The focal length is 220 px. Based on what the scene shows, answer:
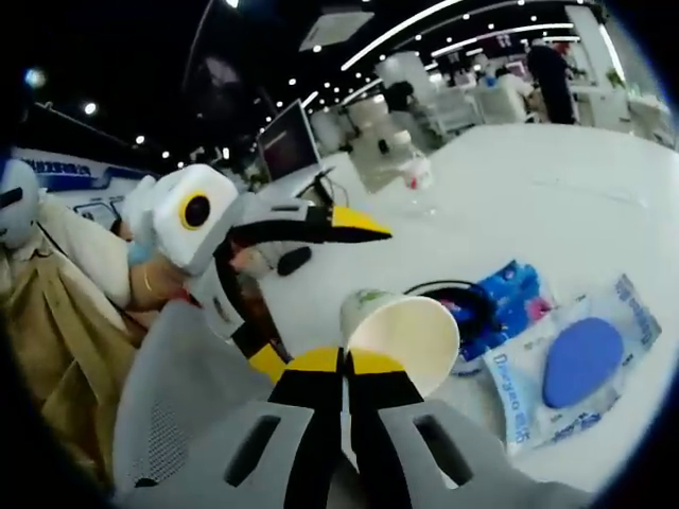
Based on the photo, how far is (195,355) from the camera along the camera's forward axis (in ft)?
0.631

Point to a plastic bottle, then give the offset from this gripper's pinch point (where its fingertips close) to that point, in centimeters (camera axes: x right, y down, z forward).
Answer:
(416, 175), offset (12.4, -19.7, 26.4)

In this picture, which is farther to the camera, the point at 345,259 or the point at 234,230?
the point at 345,259

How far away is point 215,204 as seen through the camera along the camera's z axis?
0.138 metres

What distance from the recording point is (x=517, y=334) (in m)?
0.158

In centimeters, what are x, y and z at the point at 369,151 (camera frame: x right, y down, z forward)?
(55.7, -216.6, 454.7)

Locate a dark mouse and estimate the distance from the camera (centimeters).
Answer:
(292, 260), 52.4 centimeters

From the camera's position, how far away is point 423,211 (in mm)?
461

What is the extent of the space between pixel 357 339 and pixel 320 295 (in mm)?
293

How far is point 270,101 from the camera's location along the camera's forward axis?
2.244 feet

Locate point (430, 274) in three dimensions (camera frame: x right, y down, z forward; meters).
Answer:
(0.125, 0.034, 0.310)

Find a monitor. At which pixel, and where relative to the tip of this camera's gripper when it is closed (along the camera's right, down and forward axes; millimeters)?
(286, 138), offset (-205, -437, 553)

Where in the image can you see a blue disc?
(578,366)

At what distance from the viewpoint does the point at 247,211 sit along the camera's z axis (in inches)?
6.85

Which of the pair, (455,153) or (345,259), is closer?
(345,259)

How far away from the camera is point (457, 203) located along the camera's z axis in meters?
0.419

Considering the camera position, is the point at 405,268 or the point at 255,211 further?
the point at 405,268

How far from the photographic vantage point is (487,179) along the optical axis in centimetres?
43.3

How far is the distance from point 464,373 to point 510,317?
73 mm

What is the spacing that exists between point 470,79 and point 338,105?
10.204 feet

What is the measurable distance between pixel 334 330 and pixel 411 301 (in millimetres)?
224
